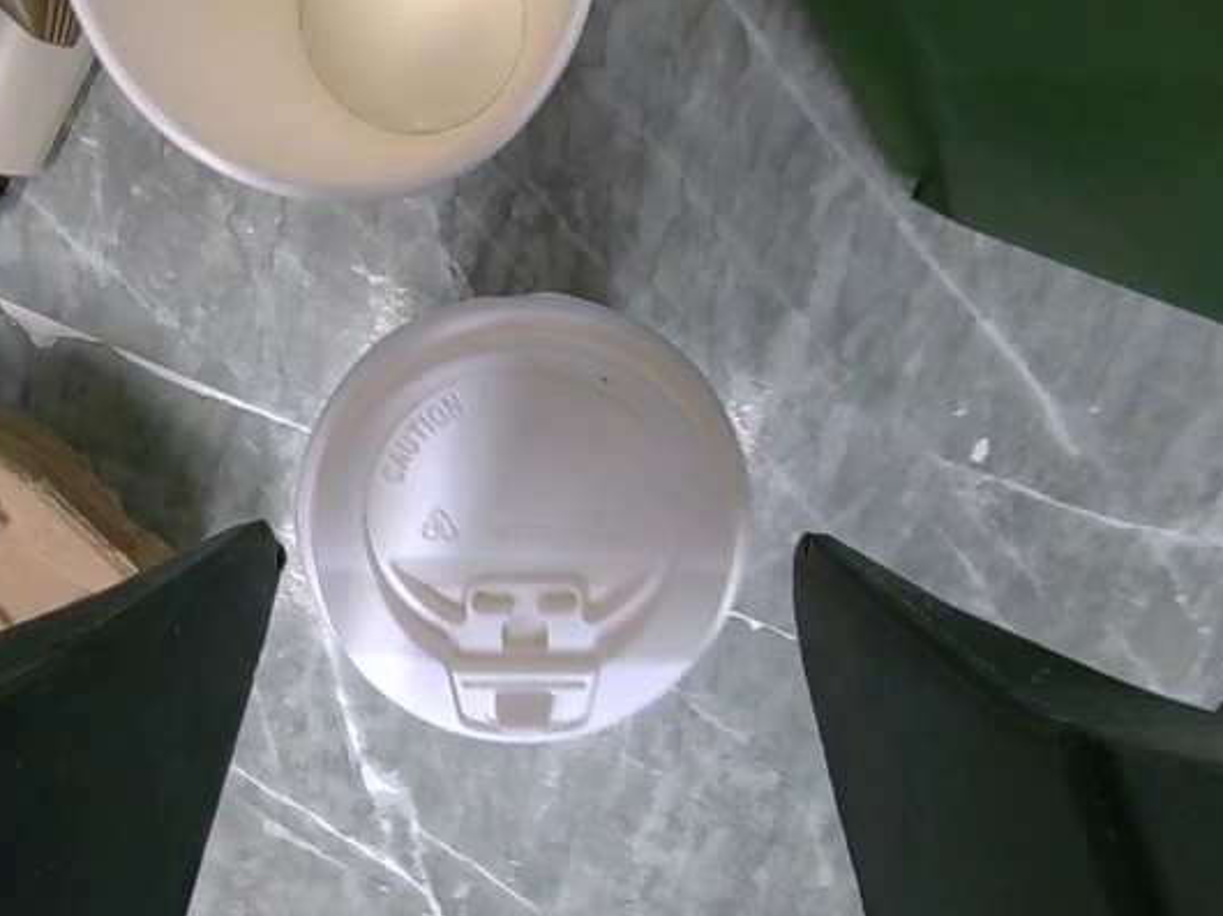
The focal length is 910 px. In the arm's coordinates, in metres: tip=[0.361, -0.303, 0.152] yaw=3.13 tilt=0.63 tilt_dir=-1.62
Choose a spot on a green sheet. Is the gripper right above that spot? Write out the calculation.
Green sheet: at (1074, 56)
Spot straight below the gripper: (532, 524)
Offset right in the picture ~ 0.096 m
Offset up in the picture ~ 0.083 m
Picture right, in the arm's axes = (cos(yaw), sin(yaw)) = (cos(3.13), sin(3.13)) = (-1.000, 0.012)
Picture up, in the arm's axes = (-sin(yaw), cos(yaw)) = (-0.012, -1.000)
Move = offset right * picture right + offset up * picture up = 0.096 * (-1.000, 0.012) + 0.083 * (-0.012, -1.000) = (-0.097, -0.082) m
Goal = tip + move = (0.361, -0.303) + (-0.097, -0.082) = (0.264, -0.385) m
Length of the move = sqrt((-0.097)**2 + (-0.082)**2) = 0.127 m
Lined up (within 0.02 m)? 0.127 >= 0.02, so no
